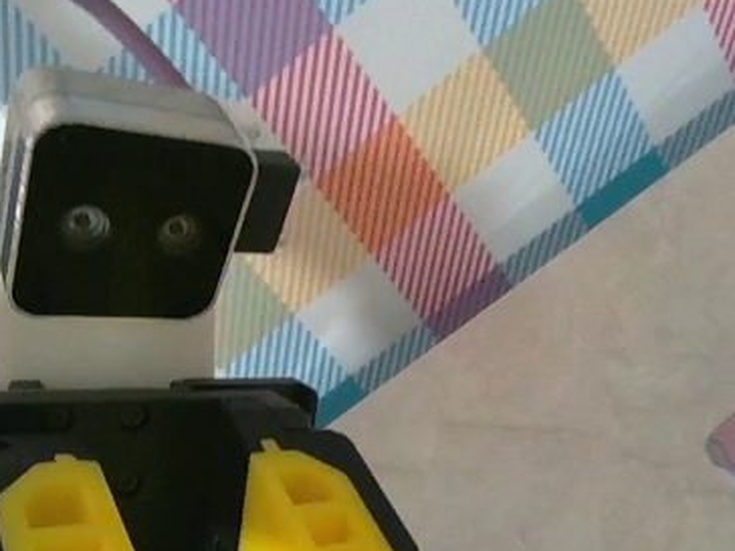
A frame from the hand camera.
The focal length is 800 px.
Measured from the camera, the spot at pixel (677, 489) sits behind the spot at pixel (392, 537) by 0.294 m.
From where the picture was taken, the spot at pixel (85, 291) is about 0.157 m away.
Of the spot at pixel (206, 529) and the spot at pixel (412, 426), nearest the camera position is the spot at pixel (206, 529).
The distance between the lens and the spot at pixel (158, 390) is 0.168 m.
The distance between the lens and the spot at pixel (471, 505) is 0.525 m.
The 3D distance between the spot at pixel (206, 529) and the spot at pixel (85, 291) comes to 0.060 m.
